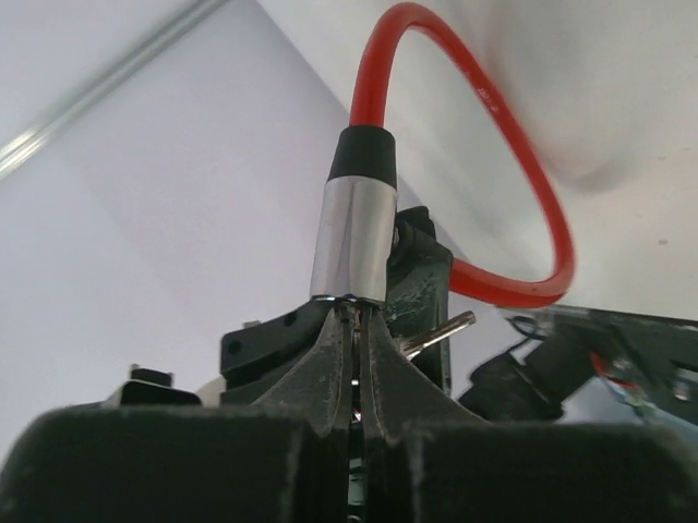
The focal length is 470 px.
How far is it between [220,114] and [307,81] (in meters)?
0.167

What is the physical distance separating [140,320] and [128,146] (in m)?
0.315

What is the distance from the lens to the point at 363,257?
0.139m

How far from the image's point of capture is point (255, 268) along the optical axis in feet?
2.755

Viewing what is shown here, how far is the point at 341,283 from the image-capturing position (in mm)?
136

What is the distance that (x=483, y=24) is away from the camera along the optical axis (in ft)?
0.915

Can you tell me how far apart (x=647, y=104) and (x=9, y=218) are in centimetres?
99.5

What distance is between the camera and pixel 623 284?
1.141ft

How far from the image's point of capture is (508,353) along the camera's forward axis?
1.714 feet

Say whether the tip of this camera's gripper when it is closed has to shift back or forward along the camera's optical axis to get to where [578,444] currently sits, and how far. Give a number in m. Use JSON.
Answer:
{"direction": "back", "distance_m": 0.118}

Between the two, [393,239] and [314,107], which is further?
[314,107]

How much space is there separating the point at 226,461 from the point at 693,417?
484 mm

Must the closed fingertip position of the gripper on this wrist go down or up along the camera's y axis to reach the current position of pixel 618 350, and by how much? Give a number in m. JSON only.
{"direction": "down", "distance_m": 0.065}

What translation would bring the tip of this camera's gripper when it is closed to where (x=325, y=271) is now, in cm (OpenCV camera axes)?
(-1.0, -1.4, -1.0)

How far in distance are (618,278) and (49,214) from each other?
908 mm

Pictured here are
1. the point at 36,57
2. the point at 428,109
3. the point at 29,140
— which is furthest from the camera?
the point at 29,140

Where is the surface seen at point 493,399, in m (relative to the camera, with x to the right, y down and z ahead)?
(0.149, 0.142, 0.478)

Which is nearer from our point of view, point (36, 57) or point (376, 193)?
point (376, 193)

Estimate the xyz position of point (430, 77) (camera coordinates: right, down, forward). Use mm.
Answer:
(70, -159, 404)

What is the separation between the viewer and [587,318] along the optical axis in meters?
0.447

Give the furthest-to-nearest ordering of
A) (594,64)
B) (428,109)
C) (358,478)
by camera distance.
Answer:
(428,109)
(594,64)
(358,478)

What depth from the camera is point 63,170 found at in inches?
33.87

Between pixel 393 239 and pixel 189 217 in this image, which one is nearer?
pixel 393 239

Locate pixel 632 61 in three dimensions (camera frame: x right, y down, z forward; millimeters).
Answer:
(124, -88, 201)

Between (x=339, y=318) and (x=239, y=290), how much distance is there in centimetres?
73.4

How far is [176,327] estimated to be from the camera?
842mm

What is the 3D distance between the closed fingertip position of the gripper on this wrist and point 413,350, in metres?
0.045
